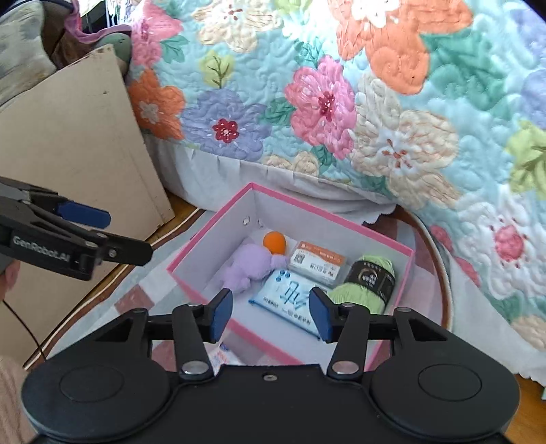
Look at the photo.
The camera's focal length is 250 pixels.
the depth at the spot at [217, 152]?

About 44.6 cm from the camera.

What's the distance to the purple plush toy at pixel [246, 266] from the camera position?

It's 40.2 cm away.

Distance of the white-and-orange packet at pixel [319, 261] from camera < 100 cm? (Y/N)

Y.

Taking 20 cm as the threshold, is the pink-rimmed box at pixel [212, 220] beyond it from the camera? (Y/N)

Y.

The green yarn ball at pixel [369, 283] is it farther from camera than the blue tissue pack at pixel [290, 297]? (Y/N)

N.

Check if the spot at [132, 40] is closer to camera than the spot at [319, 59]. (Y/N)

N.

Looking at this photo, what's the depth of the spot at [126, 155]?

37.4 cm.

How far does the orange ball at pixel [275, 241] lie from the point of view of this shot?

Around 42.9 cm.

